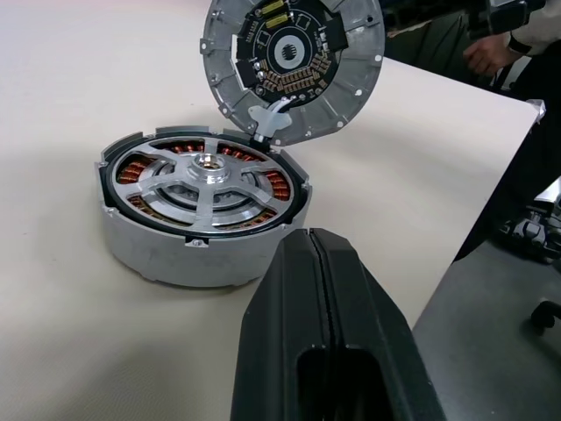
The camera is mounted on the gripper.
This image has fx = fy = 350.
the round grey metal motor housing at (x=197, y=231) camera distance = 12.1cm
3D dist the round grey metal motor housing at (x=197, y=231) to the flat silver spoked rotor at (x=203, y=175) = 3.2cm
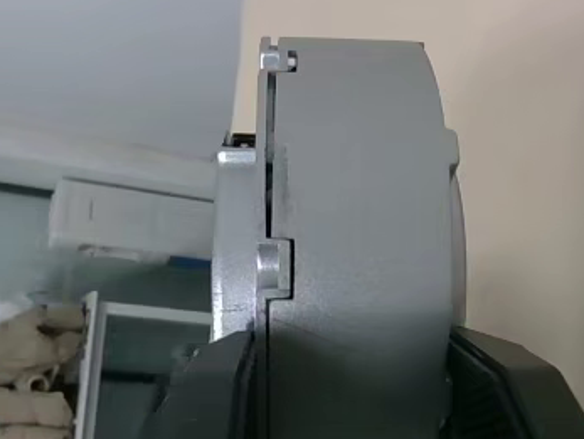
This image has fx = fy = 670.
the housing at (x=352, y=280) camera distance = 9.1cm
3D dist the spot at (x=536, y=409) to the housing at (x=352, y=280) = 3.0cm
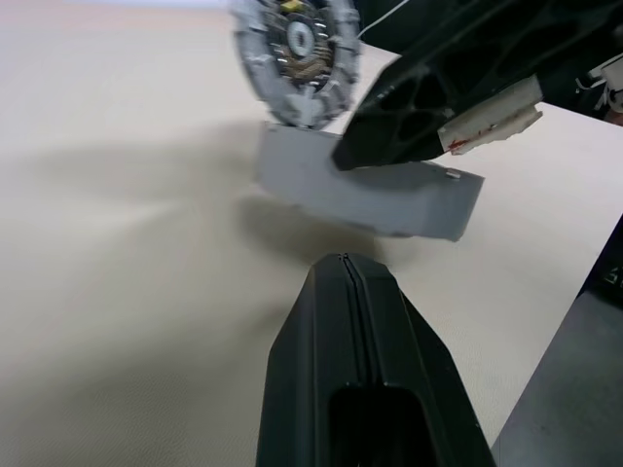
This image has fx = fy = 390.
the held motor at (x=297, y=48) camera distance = 15.1cm
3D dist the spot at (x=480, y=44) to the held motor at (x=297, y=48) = 8.2cm
